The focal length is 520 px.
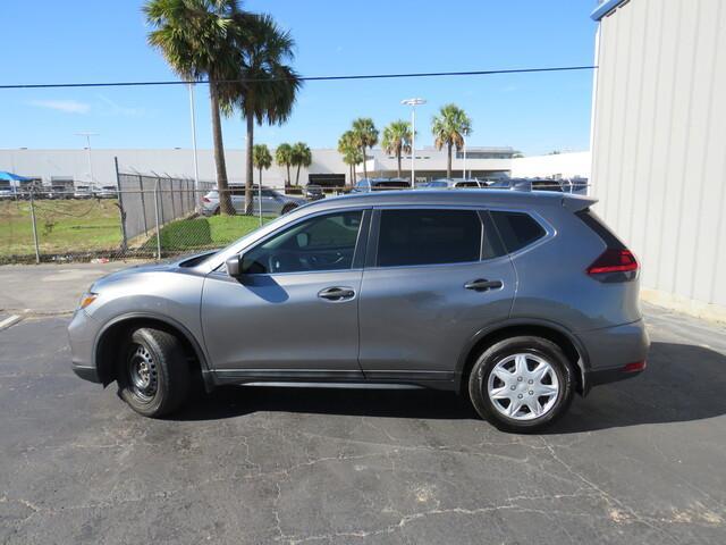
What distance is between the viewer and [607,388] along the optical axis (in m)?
4.66

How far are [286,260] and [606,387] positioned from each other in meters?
3.07

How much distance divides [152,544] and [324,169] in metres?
68.6

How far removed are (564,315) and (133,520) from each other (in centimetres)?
295

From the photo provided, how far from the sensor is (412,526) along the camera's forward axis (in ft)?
9.17

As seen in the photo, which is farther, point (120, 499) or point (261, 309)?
point (261, 309)

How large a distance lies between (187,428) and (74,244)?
45.2 feet

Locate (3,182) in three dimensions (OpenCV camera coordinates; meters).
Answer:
(-48.82, -12.26, 70.88)

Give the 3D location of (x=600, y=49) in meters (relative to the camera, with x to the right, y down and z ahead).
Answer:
(4.25, -3.99, 9.33)

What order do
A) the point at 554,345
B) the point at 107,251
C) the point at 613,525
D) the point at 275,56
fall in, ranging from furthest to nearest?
the point at 275,56 > the point at 107,251 > the point at 554,345 > the point at 613,525

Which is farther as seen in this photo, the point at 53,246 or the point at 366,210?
the point at 53,246

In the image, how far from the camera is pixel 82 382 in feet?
16.5

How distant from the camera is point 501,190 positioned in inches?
162

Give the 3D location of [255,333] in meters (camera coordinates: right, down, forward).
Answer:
(-0.79, 0.45, 3.83)

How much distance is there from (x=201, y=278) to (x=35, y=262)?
10808 millimetres

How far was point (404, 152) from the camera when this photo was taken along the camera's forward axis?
62.2 m

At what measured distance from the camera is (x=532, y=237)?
146 inches

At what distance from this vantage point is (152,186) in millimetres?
25688

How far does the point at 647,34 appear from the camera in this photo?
26.1ft

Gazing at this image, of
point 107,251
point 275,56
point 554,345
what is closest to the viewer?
point 554,345

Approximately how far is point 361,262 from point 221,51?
1923 centimetres

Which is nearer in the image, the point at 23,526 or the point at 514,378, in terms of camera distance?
the point at 23,526

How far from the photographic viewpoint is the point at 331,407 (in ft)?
14.1
